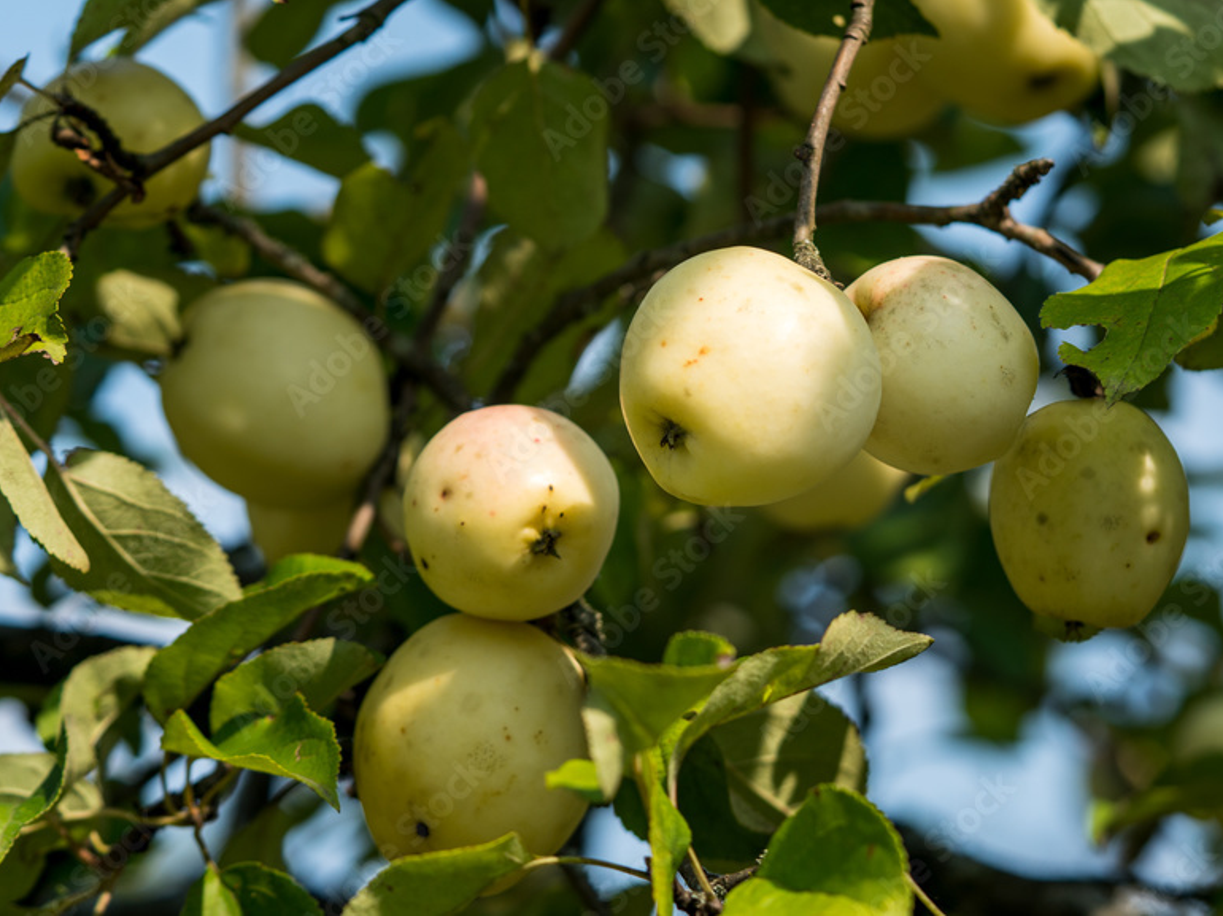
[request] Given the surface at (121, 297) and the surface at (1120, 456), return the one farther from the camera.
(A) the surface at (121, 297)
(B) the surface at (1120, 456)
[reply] (A)
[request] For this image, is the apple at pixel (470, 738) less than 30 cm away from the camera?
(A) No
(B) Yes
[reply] (A)
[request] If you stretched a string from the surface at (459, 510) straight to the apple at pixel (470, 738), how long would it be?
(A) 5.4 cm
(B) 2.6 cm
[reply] (A)
